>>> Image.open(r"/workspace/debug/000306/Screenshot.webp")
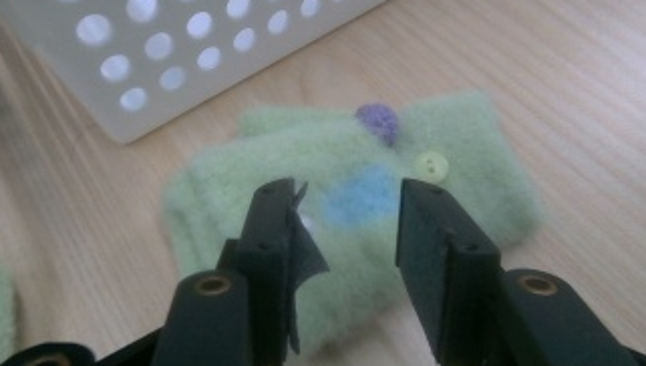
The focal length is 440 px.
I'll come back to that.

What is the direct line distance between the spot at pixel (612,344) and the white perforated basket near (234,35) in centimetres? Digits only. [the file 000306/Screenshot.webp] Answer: 14.0
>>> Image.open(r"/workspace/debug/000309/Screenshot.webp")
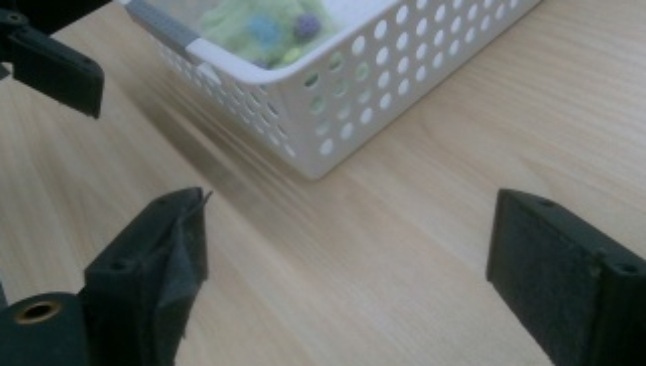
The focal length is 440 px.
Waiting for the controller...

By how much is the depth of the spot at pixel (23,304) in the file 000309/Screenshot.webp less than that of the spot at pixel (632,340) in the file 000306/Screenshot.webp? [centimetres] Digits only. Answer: 6.9
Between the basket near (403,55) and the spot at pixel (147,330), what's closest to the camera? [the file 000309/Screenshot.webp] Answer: spot at pixel (147,330)
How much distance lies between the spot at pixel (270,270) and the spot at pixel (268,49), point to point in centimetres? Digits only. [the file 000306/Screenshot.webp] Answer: 12.0
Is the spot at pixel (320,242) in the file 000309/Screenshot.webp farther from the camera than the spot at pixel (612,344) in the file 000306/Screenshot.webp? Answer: Yes
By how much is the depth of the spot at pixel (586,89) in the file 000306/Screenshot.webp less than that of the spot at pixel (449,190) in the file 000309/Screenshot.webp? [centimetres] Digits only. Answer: 5.4
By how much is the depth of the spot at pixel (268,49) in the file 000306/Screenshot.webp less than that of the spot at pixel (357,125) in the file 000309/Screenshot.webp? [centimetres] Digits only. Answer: 7.2
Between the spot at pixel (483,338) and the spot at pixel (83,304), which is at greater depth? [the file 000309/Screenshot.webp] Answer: spot at pixel (483,338)
